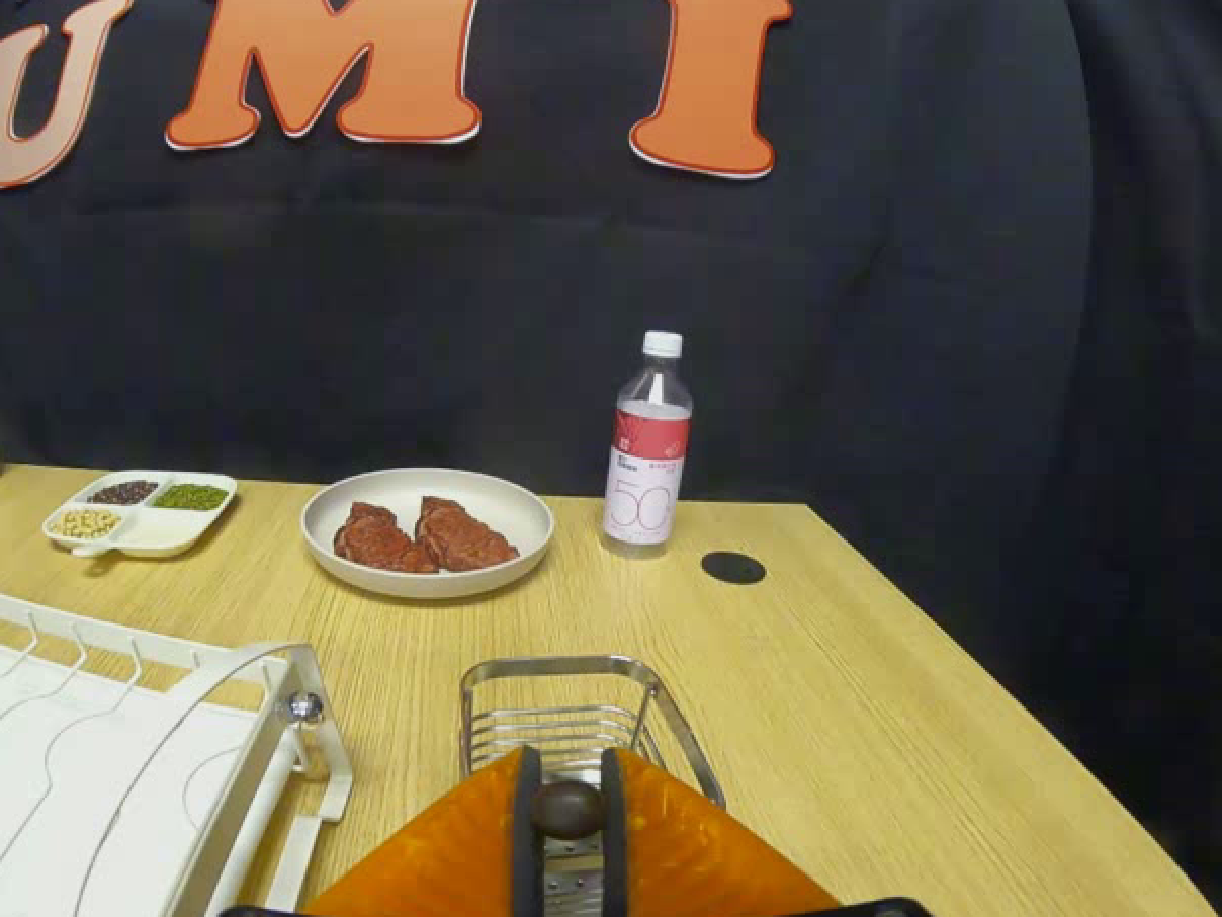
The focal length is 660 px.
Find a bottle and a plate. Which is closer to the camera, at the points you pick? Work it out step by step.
Bottle: pixel (650, 444), depth: about 47.7 cm
Plate: pixel (496, 501), depth: about 54.5 cm
Depths: 47.7 < 54.5
Answer: bottle
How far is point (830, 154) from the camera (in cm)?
57.1
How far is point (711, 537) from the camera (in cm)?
54.9
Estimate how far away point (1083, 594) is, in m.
0.634
